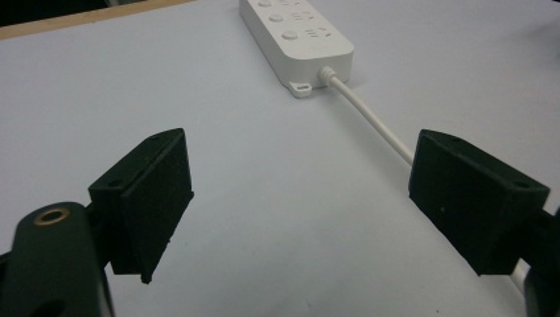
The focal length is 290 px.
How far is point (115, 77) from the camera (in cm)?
27.6
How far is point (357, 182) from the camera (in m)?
0.19
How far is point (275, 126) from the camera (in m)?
0.23
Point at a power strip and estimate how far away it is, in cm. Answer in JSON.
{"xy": [300, 41], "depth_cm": 26.3}
